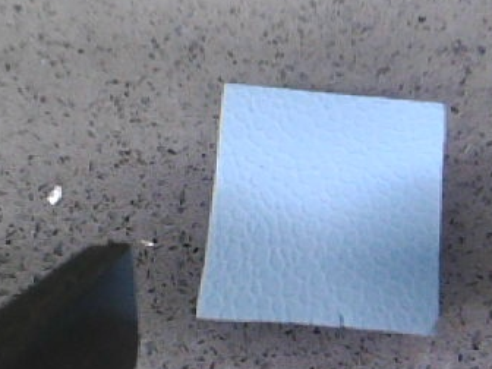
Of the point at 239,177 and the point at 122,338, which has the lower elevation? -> The point at 239,177.
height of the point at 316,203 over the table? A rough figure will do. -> 6 centimeters.
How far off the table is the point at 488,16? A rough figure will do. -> 0 centimeters.
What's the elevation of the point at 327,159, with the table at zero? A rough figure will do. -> 6 centimeters.
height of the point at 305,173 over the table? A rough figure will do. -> 6 centimeters.
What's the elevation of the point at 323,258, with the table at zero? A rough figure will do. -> 6 centimeters.
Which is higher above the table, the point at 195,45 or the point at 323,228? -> The point at 323,228.
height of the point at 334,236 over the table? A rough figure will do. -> 6 centimeters.
